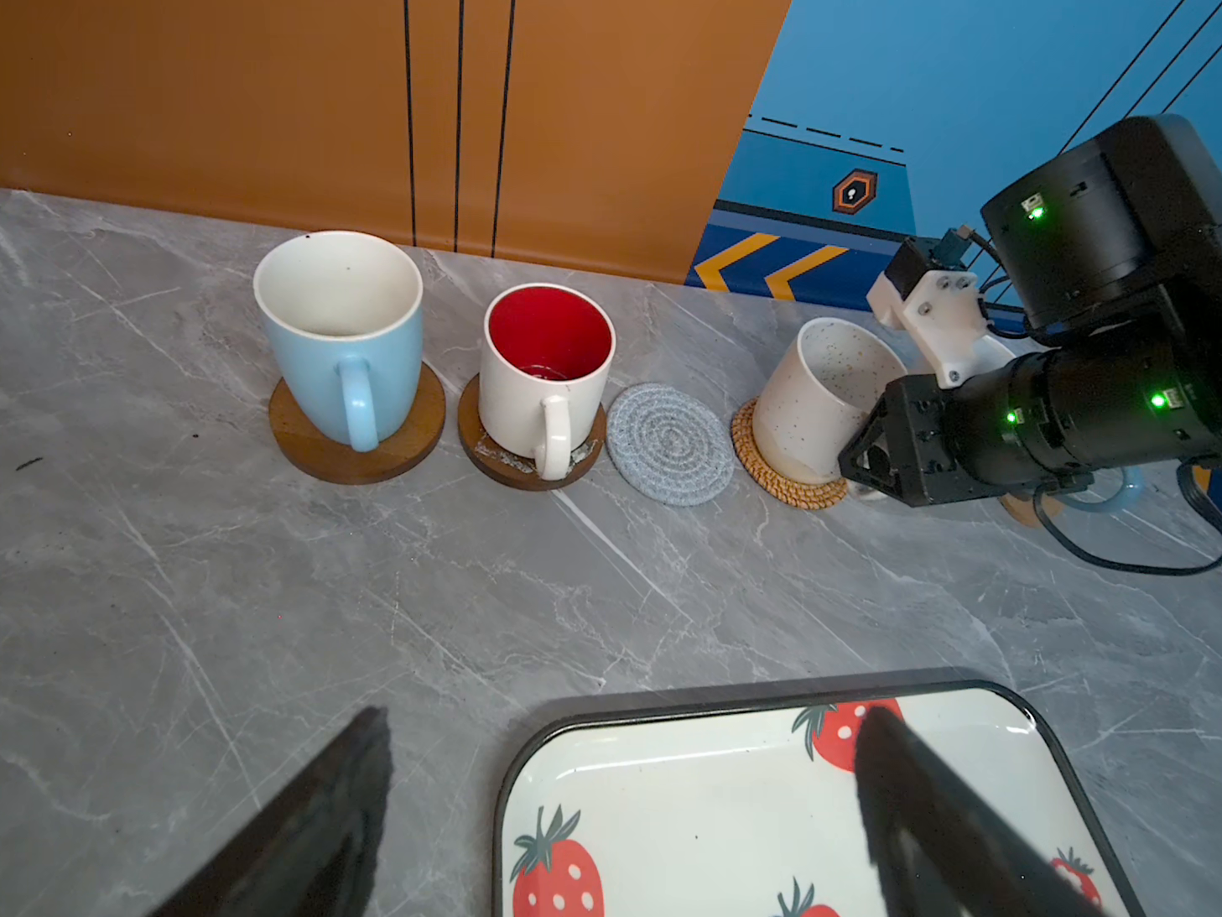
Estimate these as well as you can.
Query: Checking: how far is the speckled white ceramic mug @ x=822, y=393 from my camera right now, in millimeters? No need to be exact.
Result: From where the picture was taken, the speckled white ceramic mug @ x=822, y=393 is about 377 mm away.
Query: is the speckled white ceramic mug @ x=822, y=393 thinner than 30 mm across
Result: No
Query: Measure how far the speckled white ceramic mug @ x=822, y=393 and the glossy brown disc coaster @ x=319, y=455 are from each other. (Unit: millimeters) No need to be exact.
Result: The actual distance between the speckled white ceramic mug @ x=822, y=393 and the glossy brown disc coaster @ x=319, y=455 is close to 328 mm.
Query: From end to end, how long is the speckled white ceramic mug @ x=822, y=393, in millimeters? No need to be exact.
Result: The longest visible dimension of the speckled white ceramic mug @ x=822, y=393 is 122 mm.
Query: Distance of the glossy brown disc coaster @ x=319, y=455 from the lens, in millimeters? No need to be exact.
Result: Relative to the camera, the glossy brown disc coaster @ x=319, y=455 sits at a depth of 357 mm.
